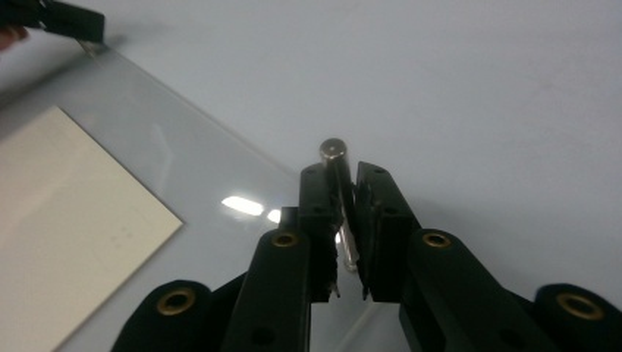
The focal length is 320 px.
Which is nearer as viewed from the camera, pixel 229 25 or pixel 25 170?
pixel 25 170

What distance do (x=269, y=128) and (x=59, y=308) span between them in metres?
0.13

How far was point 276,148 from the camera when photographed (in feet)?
0.57

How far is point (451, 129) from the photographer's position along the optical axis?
0.505 ft

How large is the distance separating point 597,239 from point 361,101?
0.389ft

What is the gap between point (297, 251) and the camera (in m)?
0.07

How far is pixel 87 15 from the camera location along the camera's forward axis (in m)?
0.26

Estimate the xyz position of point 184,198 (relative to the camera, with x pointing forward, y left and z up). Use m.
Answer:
(0.167, 0.066, -0.012)

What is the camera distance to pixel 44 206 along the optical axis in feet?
0.62

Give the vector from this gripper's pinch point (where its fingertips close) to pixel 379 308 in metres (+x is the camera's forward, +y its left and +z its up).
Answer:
(0.001, -0.016, -0.041)

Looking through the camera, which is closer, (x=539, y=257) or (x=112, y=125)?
(x=539, y=257)

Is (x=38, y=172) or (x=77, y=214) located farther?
(x=38, y=172)

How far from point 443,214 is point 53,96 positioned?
32.7 cm

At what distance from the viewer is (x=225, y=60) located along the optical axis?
0.24 m

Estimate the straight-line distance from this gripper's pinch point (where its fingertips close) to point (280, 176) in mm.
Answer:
54

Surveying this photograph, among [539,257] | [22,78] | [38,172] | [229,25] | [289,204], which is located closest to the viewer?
[539,257]

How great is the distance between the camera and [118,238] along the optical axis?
6.35 inches

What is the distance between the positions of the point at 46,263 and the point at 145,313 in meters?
0.15

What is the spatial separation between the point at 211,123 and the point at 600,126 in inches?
7.78

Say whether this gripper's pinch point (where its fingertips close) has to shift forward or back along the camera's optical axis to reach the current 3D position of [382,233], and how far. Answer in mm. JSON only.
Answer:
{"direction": "back", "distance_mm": 38}

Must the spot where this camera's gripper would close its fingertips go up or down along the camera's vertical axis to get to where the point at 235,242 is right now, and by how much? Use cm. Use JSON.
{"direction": "down", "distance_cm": 2.4}

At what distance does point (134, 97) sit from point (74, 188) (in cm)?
8.4

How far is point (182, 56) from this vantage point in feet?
0.87

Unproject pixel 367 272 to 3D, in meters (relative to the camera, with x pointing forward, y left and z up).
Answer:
(0.080, -0.014, -0.024)

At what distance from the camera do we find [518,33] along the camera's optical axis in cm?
18.4

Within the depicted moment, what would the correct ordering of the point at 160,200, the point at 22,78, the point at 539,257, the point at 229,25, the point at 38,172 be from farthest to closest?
the point at 22,78 > the point at 229,25 > the point at 38,172 > the point at 160,200 > the point at 539,257

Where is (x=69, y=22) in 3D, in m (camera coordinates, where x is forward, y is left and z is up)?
(0.257, 0.195, 0.124)
